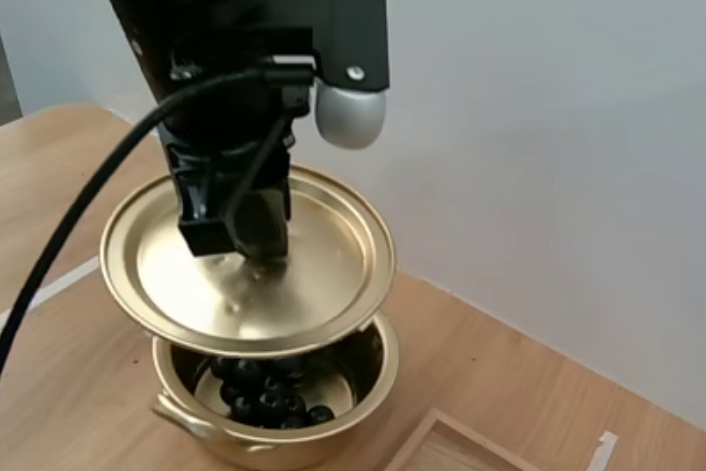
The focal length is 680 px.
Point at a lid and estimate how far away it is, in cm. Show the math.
Position in the image: (223, 306)
Opposite edges: (103, 276), (394, 252)
Span in pixels = √((394 − 103)² + (276 − 252)²) = 292 px
Actual span ≈ 16.9 cm
Depth = focal length × actual span / span in pixels = 680 × 16.9 / 292 = 39.4 cm
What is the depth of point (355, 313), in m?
0.395
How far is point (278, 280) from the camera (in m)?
0.403
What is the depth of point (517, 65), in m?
0.491
